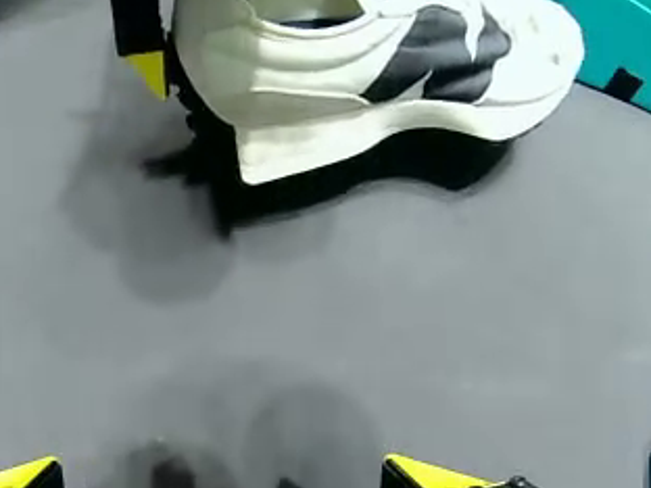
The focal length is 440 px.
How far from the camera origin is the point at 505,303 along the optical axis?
0.282 meters

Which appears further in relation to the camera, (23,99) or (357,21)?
(23,99)

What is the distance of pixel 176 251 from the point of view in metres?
0.253

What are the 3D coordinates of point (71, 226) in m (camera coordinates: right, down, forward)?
(-0.159, -0.015, 0.248)

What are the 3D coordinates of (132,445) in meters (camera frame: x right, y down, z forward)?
(-0.097, 0.104, 0.195)

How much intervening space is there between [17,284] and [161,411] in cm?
12.3

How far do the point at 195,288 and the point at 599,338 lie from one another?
0.295 meters

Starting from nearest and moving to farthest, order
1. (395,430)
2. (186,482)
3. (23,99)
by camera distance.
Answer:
(186,482) → (395,430) → (23,99)

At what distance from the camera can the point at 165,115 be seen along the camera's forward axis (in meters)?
0.304

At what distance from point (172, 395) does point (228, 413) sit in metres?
0.032

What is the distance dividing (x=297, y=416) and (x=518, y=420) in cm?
14.2

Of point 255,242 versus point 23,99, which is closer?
point 255,242

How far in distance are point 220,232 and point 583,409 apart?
276 mm

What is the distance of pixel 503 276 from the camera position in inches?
11.47

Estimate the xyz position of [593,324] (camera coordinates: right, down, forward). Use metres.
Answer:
(0.210, 0.051, 0.292)

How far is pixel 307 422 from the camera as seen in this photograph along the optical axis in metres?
0.221

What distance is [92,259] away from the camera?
240 mm

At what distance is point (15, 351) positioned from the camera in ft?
0.665

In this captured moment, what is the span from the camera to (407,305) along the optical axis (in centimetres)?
26.6

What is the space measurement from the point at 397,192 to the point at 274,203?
0.285ft

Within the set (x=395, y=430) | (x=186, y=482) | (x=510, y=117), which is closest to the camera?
(x=186, y=482)

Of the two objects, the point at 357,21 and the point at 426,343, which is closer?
the point at 357,21

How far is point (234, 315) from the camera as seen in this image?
24.1 cm
